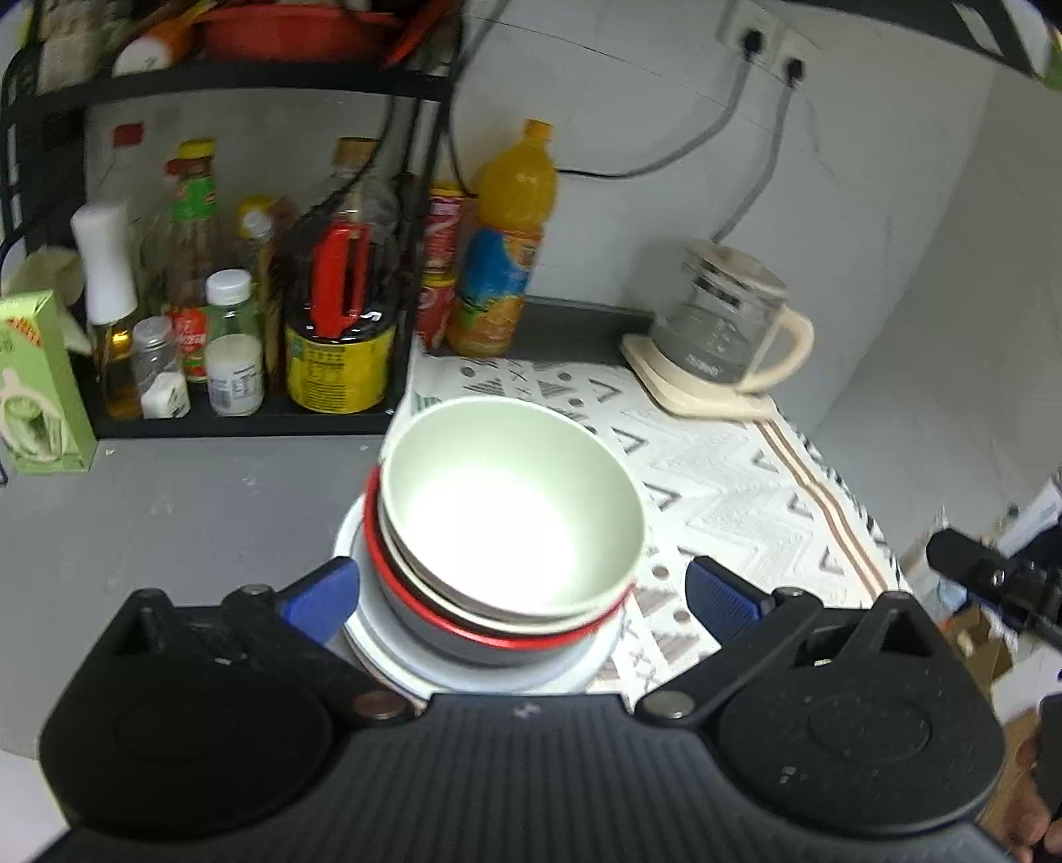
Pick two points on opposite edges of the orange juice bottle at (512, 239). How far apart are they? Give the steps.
Physical size ~ 7.1 cm
Edges: (475, 231), (538, 246)
Size in the image = sqrt((538 - 475)**2 + (246 - 231)**2) = 65 px
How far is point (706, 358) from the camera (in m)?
0.595
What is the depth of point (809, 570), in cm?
48.6
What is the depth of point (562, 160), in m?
0.538
